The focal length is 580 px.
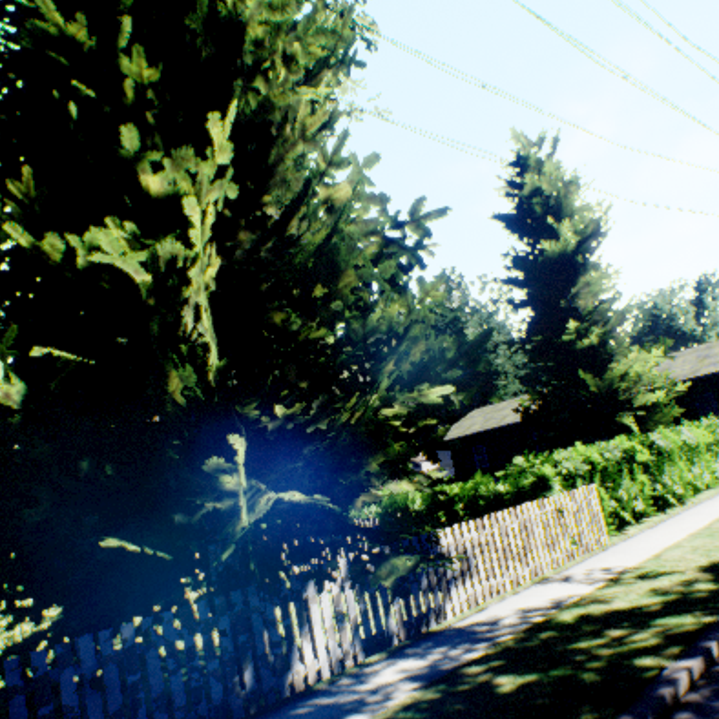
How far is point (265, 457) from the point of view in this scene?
20.2 feet

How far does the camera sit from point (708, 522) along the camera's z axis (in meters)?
11.5

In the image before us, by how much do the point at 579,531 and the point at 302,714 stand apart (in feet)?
24.3

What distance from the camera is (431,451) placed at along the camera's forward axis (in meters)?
6.66

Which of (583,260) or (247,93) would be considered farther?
(583,260)

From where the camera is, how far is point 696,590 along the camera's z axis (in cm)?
693

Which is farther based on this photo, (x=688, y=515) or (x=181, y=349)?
(x=688, y=515)

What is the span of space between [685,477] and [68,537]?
622 inches

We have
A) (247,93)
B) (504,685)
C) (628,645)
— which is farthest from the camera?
(247,93)

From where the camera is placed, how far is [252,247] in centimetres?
644

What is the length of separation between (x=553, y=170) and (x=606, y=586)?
28889 millimetres

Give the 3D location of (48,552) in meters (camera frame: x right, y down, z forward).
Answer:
(-3.32, 2.07, 6.02)

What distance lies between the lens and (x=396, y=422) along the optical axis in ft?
20.8

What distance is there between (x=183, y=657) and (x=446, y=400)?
6247 millimetres

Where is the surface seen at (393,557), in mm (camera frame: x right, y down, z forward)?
(336, 1991, 5643)

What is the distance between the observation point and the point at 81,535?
20.4 feet

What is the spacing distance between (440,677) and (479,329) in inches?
2115

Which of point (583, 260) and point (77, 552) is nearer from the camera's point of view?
point (77, 552)

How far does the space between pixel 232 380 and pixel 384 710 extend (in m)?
3.45

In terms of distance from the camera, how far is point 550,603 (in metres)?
7.67

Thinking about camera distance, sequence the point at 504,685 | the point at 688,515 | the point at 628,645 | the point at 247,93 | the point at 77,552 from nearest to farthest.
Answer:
the point at 504,685, the point at 628,645, the point at 77,552, the point at 247,93, the point at 688,515

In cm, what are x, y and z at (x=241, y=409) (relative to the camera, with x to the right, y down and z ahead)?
(-115, 52, 565)

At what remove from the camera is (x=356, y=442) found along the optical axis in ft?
16.8
